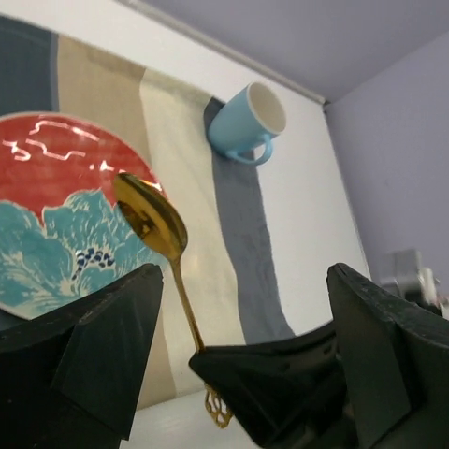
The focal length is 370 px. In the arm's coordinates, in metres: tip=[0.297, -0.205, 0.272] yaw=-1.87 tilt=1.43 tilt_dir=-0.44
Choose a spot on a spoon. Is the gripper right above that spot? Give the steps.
Spoon: at (152, 220)
Where the gripper would land: (47, 349)
Error right in the picture ≈ -0.004 m
Error up in the picture ≈ 0.054 m
Picture right, in the arm's axes = (cos(yaw), sin(yaw)) = (cos(-1.87), sin(-1.87)) = (-0.295, -0.956)
Picture up, in the arm's axes = (-sin(yaw), cos(yaw)) = (0.956, -0.295)
Move = error right × picture right + error up × picture up = -0.004 × (-0.295, -0.956) + 0.054 × (0.956, -0.295) = (0.053, -0.012) m
Goal = tip + move = (0.297, -0.205) + (0.053, -0.012) = (0.350, -0.217) m
Distance to move = √(0.053² + (-0.012)²) = 0.054 m
Lined up (within 0.02 m)? 0.054 ≥ 0.02, so no
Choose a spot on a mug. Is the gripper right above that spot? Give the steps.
Mug: at (247, 121)
Where the gripper would land: (47, 349)
Error right in the picture ≈ 0.153 m
Error up in the picture ≈ 0.306 m
Picture right, in the arm's axes = (cos(yaw), sin(yaw)) = (cos(-1.87), sin(-1.87)) = (-0.295, -0.956)
Picture up, in the arm's axes = (-sin(yaw), cos(yaw)) = (0.956, -0.295)
Move = error right × picture right + error up × picture up = 0.153 × (-0.295, -0.956) + 0.306 × (0.956, -0.295) = (0.247, -0.237) m
Goal = tip + move = (0.297, -0.205) + (0.247, -0.237) = (0.544, -0.442) m
Distance to move = √(0.247² + (-0.237)²) = 0.342 m
Lined up (within 0.02 m)? 0.342 ≥ 0.02, so no
